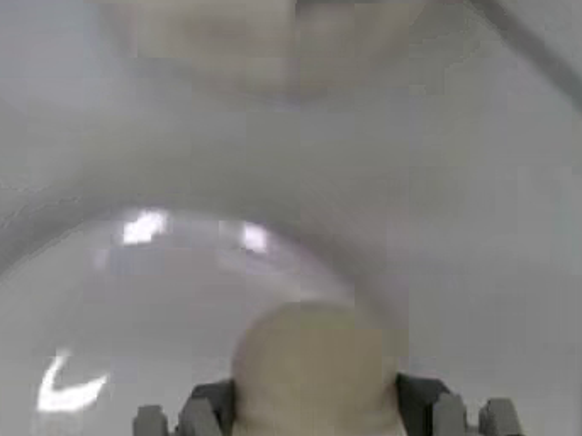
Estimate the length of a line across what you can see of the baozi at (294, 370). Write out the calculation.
Actual size: about 6.8 cm
Edges: (234, 372), (396, 369)
Size in the image = sqrt((396 - 234)^2 + (372 - 369)^2) = 162 px
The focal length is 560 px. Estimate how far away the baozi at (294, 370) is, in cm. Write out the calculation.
Distance from the camera = focal length * actual size / size in the image = 560 * 6.8 / 162 = 23.5 cm
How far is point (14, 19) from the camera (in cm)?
40.1
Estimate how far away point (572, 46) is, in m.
0.454
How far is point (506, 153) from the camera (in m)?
0.439
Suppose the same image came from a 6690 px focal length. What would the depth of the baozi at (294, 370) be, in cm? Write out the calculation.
Distance from the camera = focal length * actual size / size in the image = 6690 * 6.8 / 162 = 280.8 cm
